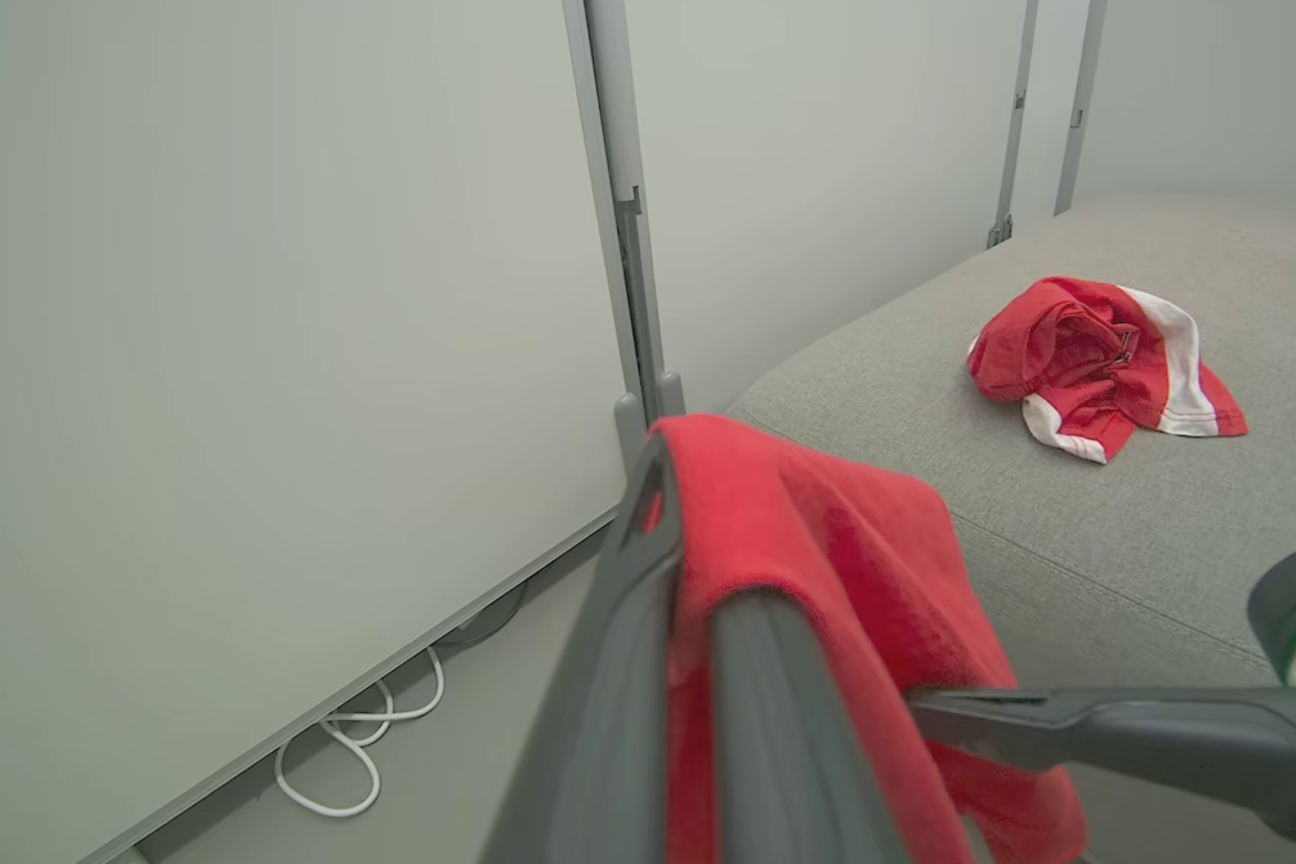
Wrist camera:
Sliding the fabric at [1118, 555] over to the cloth at [1084, 352] would move it in the image in this vertical direction: up.
To bring the fabric at [1118, 555] to the horizontal middle of the image, push it to the left.
For horizontal centring in the image, the cloth at [1084, 352] has to move to the left.
